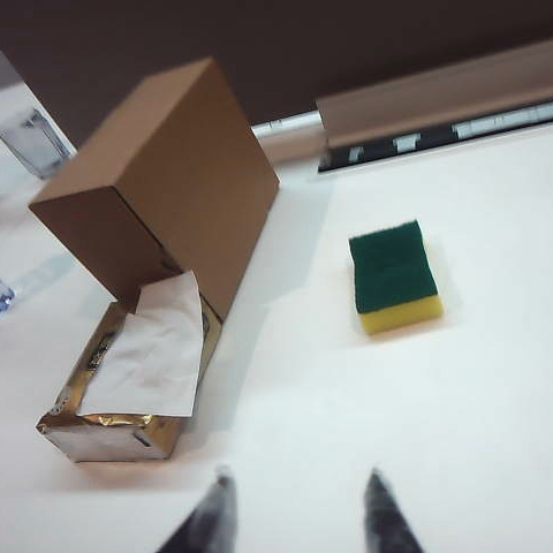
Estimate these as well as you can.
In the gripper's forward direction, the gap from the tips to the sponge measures 30.3 cm.
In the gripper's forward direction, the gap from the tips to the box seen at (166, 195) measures 36.3 cm.
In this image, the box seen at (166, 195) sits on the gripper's left.
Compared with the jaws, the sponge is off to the right.
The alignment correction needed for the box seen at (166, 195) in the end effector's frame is 16.2 cm to the left and 9.9 cm down.
